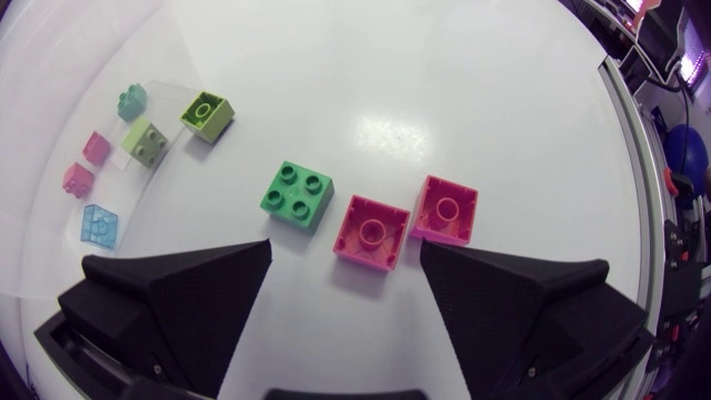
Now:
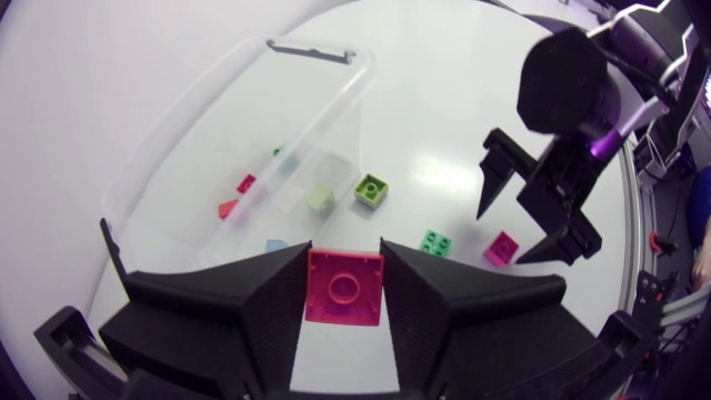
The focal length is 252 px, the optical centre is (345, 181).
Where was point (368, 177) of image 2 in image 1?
[202, 96]
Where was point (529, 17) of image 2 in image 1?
out of view
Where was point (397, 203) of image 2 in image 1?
[245, 131]
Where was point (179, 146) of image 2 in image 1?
[20, 106]
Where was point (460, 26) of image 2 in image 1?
out of view
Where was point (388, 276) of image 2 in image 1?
on the gripper
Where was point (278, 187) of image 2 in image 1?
moved
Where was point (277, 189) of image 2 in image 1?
moved
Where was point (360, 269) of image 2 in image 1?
moved
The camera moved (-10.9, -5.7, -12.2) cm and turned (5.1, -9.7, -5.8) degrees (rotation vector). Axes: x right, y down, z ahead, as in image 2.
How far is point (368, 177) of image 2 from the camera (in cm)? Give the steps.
In image 1: (202, 96)
Lens distortion: too large to triangulate
Depth ≈ 32.1 cm
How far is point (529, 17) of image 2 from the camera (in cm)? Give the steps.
In image 1: out of view, so can't triangulate
Depth ≈ 55.6 cm
